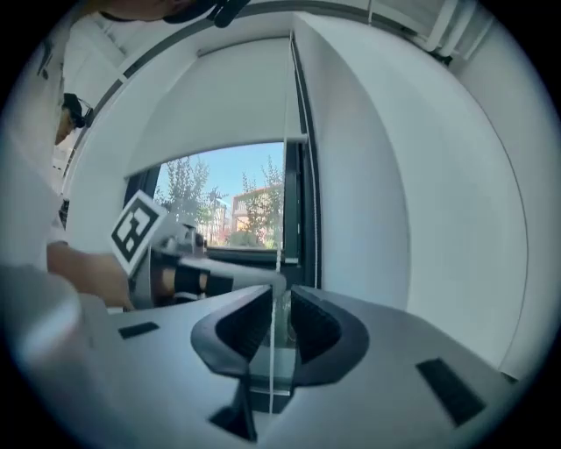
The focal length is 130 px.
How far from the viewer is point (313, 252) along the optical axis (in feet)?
0.895

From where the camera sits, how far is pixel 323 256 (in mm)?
266

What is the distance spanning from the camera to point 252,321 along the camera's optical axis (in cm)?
7.4

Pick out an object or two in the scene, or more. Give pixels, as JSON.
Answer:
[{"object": "chain", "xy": [272, 351]}]

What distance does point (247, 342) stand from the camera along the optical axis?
0.066 meters

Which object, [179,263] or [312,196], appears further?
[312,196]

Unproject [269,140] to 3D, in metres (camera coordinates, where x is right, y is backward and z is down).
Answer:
(-0.029, -0.297, -0.204)

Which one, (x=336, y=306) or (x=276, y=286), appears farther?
(x=276, y=286)

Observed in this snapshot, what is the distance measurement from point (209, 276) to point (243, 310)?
0.151 ft

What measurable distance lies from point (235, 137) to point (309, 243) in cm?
32.9

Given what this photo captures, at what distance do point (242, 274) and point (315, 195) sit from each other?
0.239 m

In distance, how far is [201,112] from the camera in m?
0.337

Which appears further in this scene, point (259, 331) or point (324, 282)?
point (324, 282)

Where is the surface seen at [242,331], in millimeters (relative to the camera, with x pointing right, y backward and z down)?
(-23, -65, 65)

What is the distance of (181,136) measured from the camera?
1.077ft

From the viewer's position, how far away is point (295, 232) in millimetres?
319

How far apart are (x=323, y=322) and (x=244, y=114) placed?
47.1 cm

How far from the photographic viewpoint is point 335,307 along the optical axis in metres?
0.065
